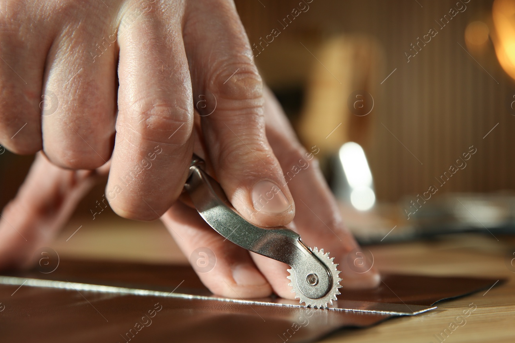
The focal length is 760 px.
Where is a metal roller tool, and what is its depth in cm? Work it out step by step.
Pixel: (266, 240)
Endpoints: (188, 180), (337, 294)
Span in the image = √((337 − 188)² + (294 − 180)²) = 188 px
Actual span ≈ 4.7 cm
Distance = focal length × actual span / span in the image = 760 × 4.7 / 188 = 19.0 cm
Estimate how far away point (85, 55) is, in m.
0.19
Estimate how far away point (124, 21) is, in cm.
19.0
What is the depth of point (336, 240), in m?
0.24
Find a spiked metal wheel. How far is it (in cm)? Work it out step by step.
Pixel: (333, 279)
Endpoints: (308, 306), (329, 254)
Span in the image = √((329 − 308)² + (306 − 254)²) = 56 px
Actual span ≈ 1.4 cm
Distance = focal length × actual span / span in the image = 760 × 1.4 / 56 = 19.0 cm
